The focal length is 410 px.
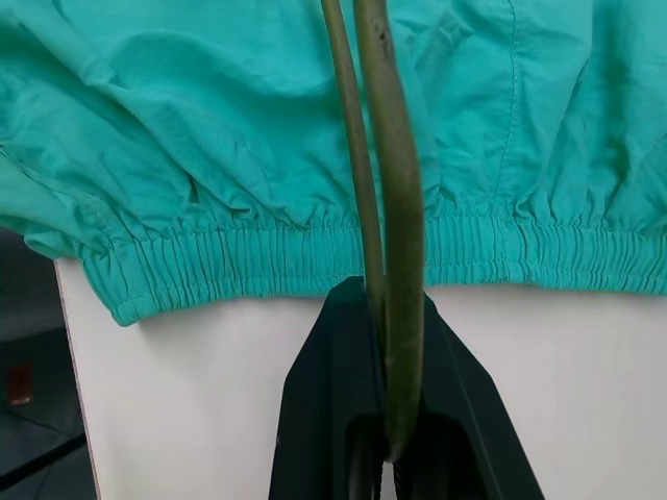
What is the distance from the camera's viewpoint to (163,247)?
0.413 ft

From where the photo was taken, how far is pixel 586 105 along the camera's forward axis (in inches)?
6.09

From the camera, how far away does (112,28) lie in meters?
0.127

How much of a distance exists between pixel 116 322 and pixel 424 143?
113 millimetres

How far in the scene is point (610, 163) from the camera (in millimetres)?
153

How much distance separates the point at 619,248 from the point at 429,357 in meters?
0.130

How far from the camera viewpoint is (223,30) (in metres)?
0.133

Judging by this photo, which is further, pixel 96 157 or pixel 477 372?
pixel 96 157

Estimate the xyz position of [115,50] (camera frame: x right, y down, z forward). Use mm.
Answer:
(-65, -61, 123)

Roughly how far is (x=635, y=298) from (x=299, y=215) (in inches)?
5.52

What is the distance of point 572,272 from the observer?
15.0 centimetres

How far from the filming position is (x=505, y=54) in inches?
5.67

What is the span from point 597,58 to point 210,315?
0.558 feet

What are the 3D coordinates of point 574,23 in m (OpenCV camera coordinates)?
(0.090, -0.084, 0.150)

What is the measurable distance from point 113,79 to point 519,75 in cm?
13.4

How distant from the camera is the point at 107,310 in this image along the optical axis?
0.127m

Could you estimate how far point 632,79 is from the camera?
15.4 cm

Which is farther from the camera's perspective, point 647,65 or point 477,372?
point 647,65

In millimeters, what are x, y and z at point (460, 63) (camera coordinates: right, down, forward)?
(46, -66, 144)

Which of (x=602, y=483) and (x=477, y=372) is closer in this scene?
(x=477, y=372)

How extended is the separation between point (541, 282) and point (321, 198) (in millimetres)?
82
